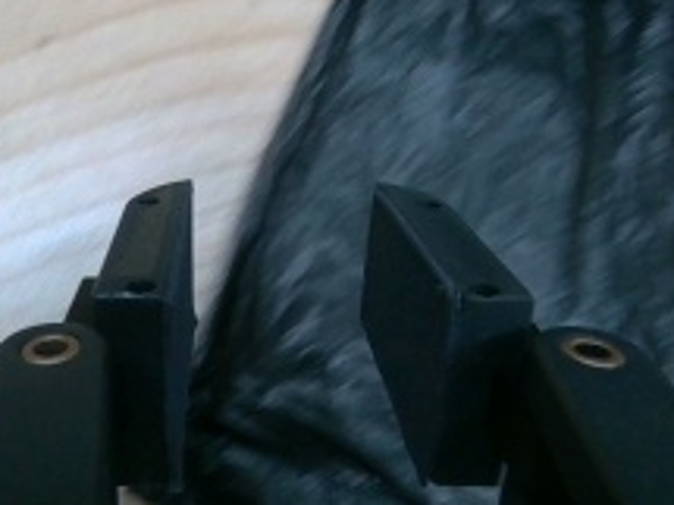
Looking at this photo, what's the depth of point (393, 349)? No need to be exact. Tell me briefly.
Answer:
Looks like 10 cm.
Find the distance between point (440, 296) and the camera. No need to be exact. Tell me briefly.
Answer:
The depth is 8 cm.
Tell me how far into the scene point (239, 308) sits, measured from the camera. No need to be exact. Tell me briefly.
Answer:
About 13 cm.
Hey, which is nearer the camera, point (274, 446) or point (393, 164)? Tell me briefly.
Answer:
Looks like point (274, 446).
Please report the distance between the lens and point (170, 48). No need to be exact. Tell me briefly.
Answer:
Its depth is about 14 cm.
